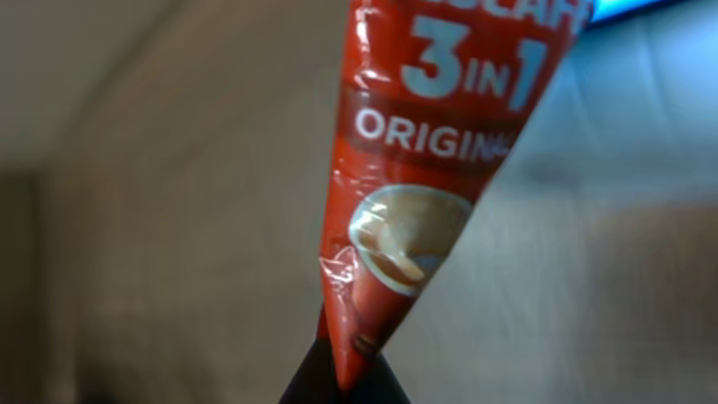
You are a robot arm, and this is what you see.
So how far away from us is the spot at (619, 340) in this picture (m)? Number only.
0.129
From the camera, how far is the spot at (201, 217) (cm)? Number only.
29.4
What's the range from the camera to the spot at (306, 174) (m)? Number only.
0.218
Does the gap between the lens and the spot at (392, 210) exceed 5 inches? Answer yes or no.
no
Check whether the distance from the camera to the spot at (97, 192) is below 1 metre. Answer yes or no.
yes
